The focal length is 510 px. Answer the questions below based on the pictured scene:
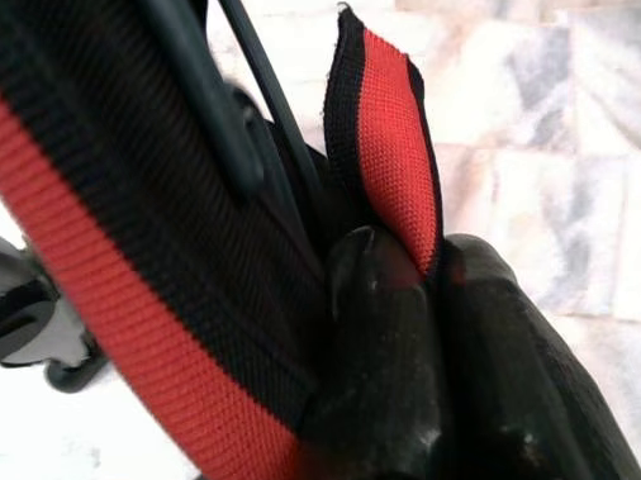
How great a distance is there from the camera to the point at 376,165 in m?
0.08

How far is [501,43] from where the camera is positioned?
893 millimetres

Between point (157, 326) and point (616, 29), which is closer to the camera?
point (157, 326)

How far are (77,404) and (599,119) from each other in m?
0.93

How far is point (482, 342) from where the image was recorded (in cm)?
5.9

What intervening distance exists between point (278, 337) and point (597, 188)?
88.7 centimetres

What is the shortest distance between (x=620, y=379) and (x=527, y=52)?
0.56 meters

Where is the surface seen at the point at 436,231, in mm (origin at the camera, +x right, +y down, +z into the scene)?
(18, -1, 80)

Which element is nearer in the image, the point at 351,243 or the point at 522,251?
the point at 351,243

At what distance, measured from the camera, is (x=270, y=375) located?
60 millimetres

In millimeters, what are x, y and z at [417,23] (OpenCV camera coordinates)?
(172, -385, 905)

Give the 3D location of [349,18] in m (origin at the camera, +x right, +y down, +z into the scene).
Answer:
(0.005, -0.039, 0.090)

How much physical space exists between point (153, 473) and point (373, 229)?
74.9 centimetres

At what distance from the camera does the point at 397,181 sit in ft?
0.26

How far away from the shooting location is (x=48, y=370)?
70.7 cm

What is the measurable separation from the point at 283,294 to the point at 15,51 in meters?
0.05

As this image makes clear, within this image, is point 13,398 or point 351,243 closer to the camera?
point 351,243

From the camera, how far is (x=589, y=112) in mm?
854

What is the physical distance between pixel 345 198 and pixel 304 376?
0.04 m

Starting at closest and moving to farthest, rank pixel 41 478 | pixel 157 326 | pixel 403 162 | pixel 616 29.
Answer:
pixel 157 326 < pixel 403 162 < pixel 41 478 < pixel 616 29

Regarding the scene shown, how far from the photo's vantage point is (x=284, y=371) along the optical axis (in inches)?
2.40

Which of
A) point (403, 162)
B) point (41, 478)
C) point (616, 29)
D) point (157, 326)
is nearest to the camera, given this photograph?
point (157, 326)

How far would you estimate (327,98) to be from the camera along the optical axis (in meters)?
0.08
